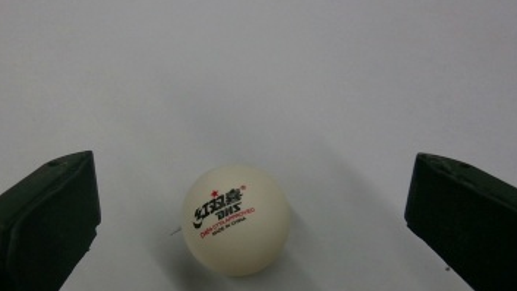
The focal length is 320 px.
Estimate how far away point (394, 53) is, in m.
0.193
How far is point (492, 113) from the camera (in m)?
0.177
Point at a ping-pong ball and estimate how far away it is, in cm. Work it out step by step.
Pixel: (235, 208)
Endpoints: (235, 165), (235, 275)
Span in pixels = 275 - 165 = 110 px
Actual span: about 3.6 cm
Distance from the camera = focal length * actual span / span in pixels = 320 * 3.6 / 110 = 10.5 cm
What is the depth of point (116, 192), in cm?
13.9
